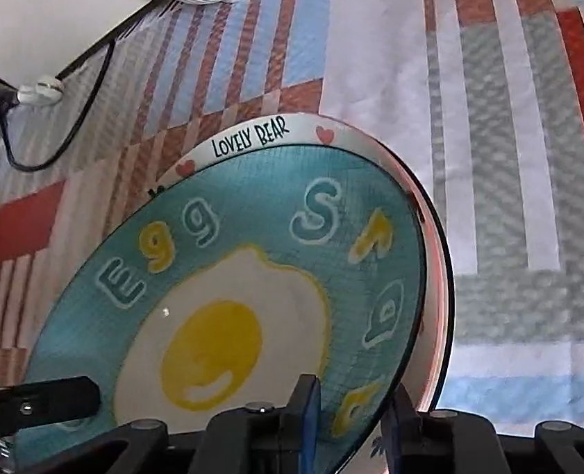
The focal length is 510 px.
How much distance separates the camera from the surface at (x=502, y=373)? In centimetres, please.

About 17.8 cm from the camera.

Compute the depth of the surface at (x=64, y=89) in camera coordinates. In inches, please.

The surface at (x=64, y=89) sits about 21.2 in away.

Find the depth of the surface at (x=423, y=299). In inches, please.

I'd estimate 5.4 in.

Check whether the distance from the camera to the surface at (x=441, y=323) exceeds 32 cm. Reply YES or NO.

NO

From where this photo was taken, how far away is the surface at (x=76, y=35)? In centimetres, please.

It's 50.2 cm away.

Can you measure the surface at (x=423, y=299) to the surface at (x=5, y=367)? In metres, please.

I'd say 0.412 m.

